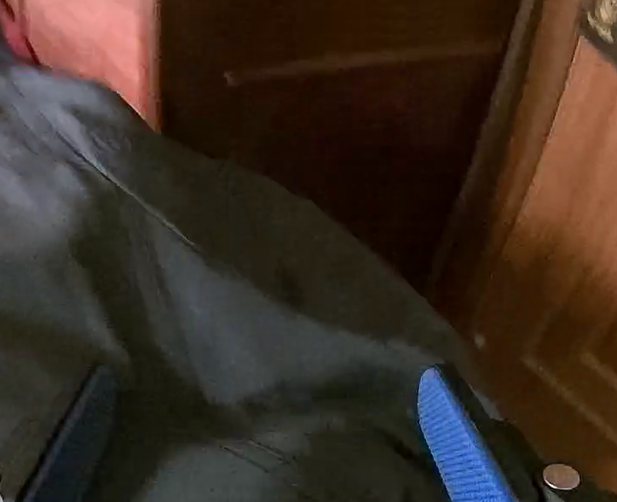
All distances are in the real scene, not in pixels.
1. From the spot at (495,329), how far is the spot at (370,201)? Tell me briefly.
The distance is about 40.9 cm.
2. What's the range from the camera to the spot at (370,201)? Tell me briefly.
Depth: 74.2 cm.
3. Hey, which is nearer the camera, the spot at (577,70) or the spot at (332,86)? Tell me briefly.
The spot at (332,86), it seems.
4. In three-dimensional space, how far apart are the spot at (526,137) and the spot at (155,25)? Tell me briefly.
Close to 61.7 cm.
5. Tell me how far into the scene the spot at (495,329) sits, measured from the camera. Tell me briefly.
Roughly 95.8 cm.
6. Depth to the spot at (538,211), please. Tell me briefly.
Its depth is about 81.3 cm.
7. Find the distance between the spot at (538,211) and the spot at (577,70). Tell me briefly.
I'd say 24.1 cm.
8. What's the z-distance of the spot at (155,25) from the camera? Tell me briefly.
Roughly 39.5 cm.
